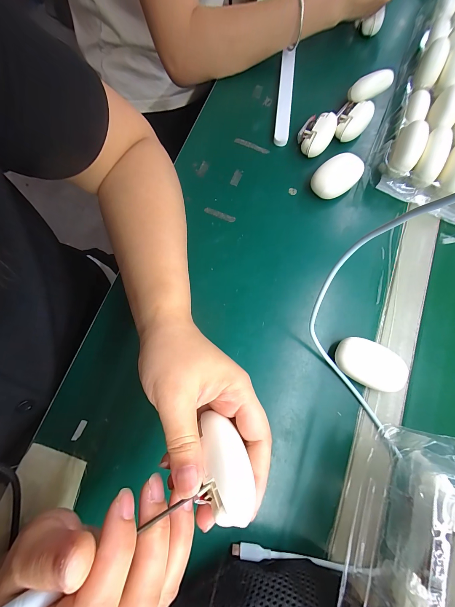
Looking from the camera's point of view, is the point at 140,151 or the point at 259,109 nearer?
the point at 140,151

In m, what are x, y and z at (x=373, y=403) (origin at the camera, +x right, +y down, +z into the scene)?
(0.152, 0.104, 0.262)

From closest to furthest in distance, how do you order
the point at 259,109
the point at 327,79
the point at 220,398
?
the point at 220,398, the point at 259,109, the point at 327,79

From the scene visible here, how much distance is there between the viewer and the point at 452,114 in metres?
0.294

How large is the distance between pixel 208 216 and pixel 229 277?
82 mm

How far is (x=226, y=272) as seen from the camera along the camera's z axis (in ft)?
0.968

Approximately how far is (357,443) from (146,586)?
0.713 ft

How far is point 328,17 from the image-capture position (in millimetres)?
330

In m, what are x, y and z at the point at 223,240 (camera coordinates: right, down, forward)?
(-0.005, -0.075, 0.301)

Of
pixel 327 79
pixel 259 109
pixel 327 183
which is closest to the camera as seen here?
pixel 327 183

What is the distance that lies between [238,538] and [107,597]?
0.546 feet

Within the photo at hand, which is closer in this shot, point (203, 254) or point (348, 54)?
point (203, 254)

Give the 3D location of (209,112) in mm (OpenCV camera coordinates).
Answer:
(-25, -262, 347)

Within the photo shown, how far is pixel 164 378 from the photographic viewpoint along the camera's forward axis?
156 millimetres

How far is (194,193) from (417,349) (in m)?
0.315

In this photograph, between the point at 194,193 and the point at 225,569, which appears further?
the point at 194,193

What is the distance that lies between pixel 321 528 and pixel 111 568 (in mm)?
204

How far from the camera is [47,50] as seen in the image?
22.7 cm

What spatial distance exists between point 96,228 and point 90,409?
111.2cm

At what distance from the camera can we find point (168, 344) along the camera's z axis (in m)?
0.170

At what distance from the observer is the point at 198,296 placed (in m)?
0.284

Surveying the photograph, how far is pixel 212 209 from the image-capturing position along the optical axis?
1.017 feet

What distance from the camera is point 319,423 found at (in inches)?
10.15
